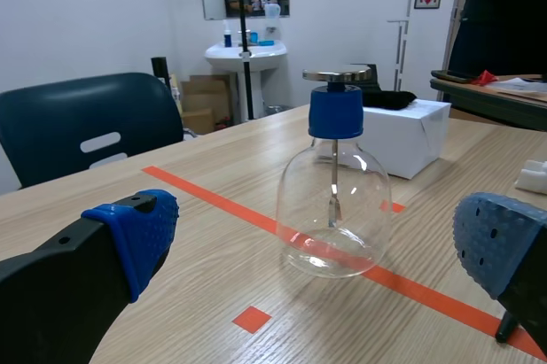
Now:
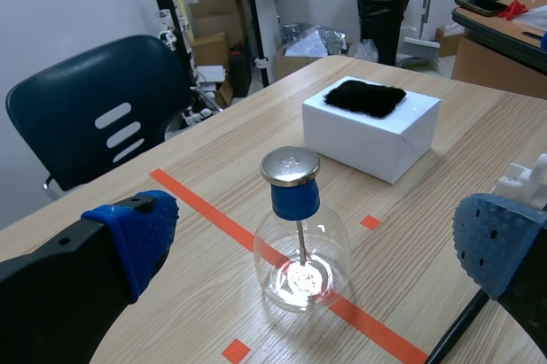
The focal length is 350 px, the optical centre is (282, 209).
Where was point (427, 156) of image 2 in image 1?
[439, 162]
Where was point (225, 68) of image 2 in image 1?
hidden
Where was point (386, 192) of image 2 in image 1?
[404, 185]
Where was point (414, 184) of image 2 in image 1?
[432, 180]
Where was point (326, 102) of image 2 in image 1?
hidden
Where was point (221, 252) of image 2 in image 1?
[226, 229]
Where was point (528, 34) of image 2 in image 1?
[503, 93]
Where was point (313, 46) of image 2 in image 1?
hidden
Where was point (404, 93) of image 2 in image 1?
[414, 97]
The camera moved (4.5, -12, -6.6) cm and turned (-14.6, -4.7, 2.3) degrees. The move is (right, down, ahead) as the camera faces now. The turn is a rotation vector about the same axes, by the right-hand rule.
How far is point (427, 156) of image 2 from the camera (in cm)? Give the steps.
Same point in image 1: (439, 162)
Lens distortion: small
With the camera's turn undone = (439, 162) rotated by (14.6, 4.7, -2.3) degrees = (484, 54)
Shift in y = 54 - 156 = -102 px
Pixels from centre = 54 - 209 = -155 px
Depth = (focal length × move down - pixels from centre × move ahead) / shift = (350 × (-12) - (-155) × (-6.6)) / (-102) = (-4200 - 1023) / (-102) = -5223 / (-102) = 51.2 cm
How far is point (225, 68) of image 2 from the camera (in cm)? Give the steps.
Same point in image 1: hidden, so can't triangulate
Estimated depth ≈ 230.2 cm
